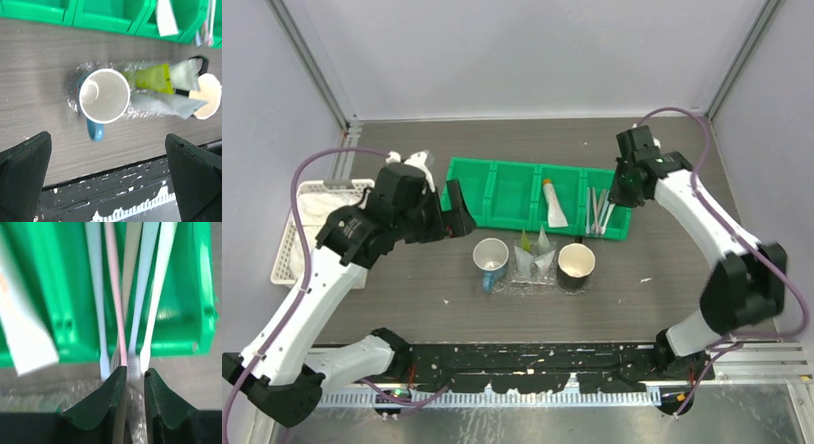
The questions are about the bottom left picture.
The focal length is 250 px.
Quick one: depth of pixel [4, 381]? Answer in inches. Estimated at 14.0 in.
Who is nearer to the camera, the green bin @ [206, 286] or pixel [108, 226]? The green bin @ [206, 286], I think.
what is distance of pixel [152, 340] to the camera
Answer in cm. It's 23.5 cm away.
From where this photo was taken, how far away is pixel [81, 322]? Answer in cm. Somewhere near 22.3 cm.
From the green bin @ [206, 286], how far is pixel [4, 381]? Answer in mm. Somewhere around 297 mm.
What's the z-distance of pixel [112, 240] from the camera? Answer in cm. About 23.8 cm from the camera.
